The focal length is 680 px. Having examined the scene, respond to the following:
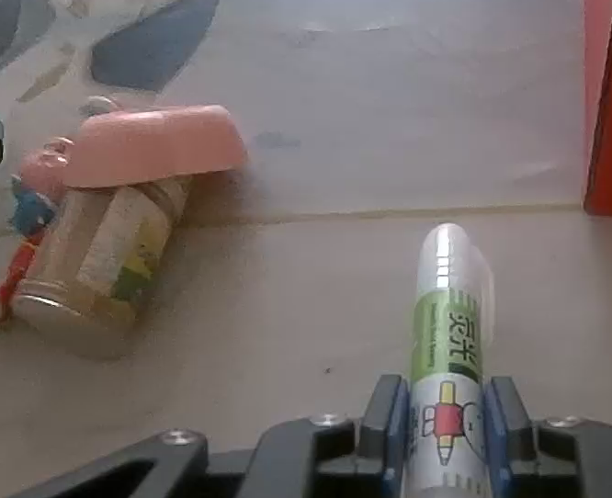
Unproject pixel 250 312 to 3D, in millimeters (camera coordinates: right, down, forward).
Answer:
(-20, 23, 245)

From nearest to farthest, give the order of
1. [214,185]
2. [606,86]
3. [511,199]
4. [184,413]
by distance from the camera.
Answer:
[606,86], [184,413], [511,199], [214,185]

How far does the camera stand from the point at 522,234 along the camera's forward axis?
24.0cm

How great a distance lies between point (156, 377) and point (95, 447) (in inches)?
1.34

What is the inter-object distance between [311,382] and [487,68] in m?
0.16

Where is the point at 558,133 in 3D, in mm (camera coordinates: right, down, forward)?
(102, -47, 264)

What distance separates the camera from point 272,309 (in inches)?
9.61

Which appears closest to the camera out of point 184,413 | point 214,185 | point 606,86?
point 606,86

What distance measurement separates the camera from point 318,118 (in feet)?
0.97

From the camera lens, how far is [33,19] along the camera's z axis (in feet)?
1.33

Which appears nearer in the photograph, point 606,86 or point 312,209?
point 606,86

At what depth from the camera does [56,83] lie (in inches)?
14.04

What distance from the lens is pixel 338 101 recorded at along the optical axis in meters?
0.30

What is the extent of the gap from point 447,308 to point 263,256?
12.2cm

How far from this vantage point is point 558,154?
258 mm

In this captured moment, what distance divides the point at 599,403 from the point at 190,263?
157 millimetres

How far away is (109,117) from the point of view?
0.25 metres

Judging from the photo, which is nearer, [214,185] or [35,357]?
[35,357]

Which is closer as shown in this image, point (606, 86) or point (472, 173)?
point (606, 86)

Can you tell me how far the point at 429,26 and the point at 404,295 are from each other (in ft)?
0.50

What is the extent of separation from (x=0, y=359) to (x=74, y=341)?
0.159 feet

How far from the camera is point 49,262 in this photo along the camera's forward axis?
227 millimetres

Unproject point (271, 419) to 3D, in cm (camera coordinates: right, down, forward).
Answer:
(-1.2, 5.5, 21.9)
